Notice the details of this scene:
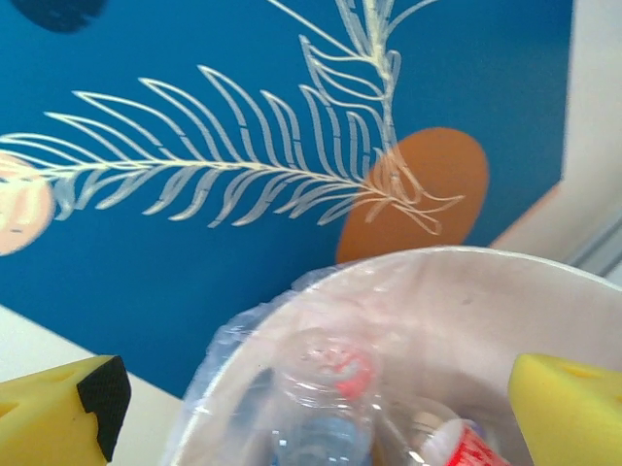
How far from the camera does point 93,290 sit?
0.658 ft

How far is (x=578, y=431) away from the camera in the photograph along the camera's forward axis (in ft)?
0.23

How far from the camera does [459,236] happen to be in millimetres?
356

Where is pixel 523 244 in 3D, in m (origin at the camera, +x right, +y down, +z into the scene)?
(0.242, 0.013, 0.433)

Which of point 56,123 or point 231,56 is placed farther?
point 231,56

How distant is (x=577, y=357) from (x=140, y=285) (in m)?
0.25

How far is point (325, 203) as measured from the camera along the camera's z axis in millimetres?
254

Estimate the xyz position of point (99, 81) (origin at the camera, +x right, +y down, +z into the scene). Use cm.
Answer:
(-8.8, -6.3, 15.8)

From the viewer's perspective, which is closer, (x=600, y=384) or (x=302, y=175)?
(x=600, y=384)

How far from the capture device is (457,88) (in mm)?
265

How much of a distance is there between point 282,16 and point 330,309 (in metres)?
0.17

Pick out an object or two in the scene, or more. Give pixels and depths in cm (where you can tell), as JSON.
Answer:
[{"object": "cream bin", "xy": [466, 311], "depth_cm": 25.2}, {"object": "clear bottle", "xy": [321, 398]}]

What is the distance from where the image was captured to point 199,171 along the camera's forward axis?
0.20 metres

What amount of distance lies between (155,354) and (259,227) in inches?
4.15

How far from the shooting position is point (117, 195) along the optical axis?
0.18 m

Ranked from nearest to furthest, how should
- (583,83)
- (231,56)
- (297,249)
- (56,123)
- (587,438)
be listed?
(587,438)
(56,123)
(231,56)
(297,249)
(583,83)

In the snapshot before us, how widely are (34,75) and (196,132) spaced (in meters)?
0.07

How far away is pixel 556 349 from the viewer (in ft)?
0.75
